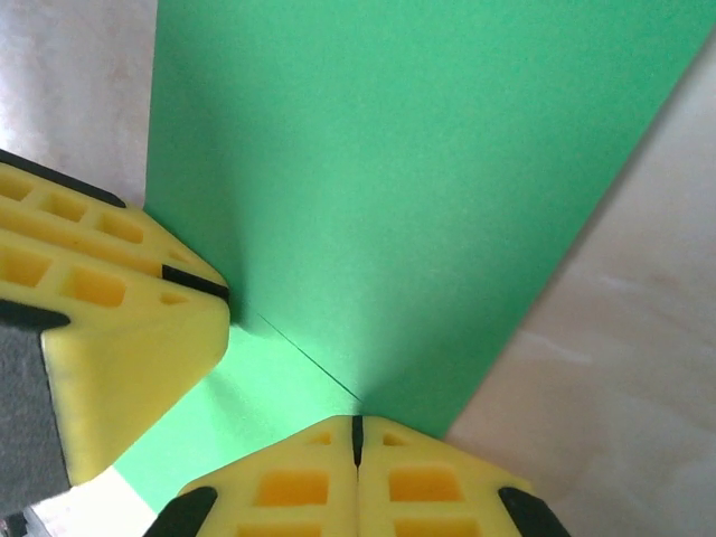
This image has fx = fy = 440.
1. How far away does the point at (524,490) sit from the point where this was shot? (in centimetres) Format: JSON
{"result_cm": 6.4}
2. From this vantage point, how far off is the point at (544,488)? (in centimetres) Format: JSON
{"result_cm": 7.3}
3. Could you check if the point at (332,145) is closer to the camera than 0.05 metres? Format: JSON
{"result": false}
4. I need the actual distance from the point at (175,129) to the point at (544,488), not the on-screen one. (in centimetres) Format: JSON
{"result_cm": 10.5}
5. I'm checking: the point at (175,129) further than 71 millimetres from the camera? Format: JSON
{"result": true}
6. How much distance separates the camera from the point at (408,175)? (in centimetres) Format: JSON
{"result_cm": 7.1}
